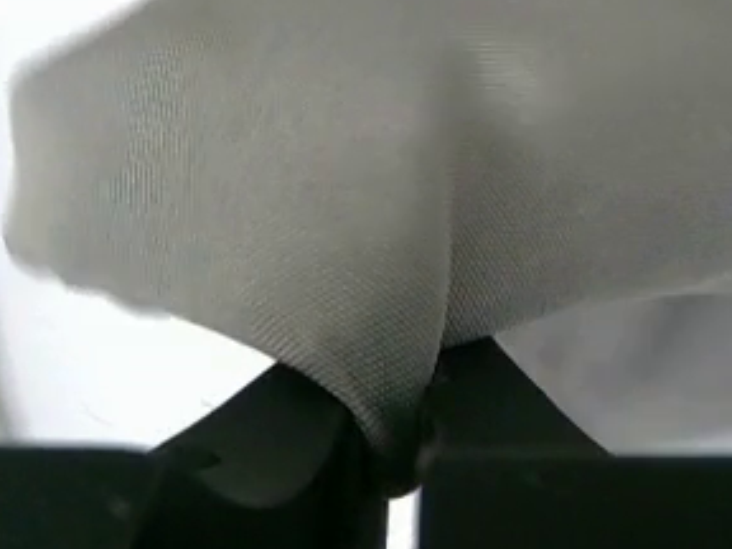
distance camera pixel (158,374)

~47.7 cm

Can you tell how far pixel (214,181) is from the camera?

~12.5 cm

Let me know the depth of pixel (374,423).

~8.9 cm

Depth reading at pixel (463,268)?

~12.6 cm

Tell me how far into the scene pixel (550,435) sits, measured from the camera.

~8.3 cm

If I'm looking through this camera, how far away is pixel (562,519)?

~3.3 cm

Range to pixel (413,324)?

~10.9 cm

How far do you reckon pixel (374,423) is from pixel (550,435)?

~1.5 cm

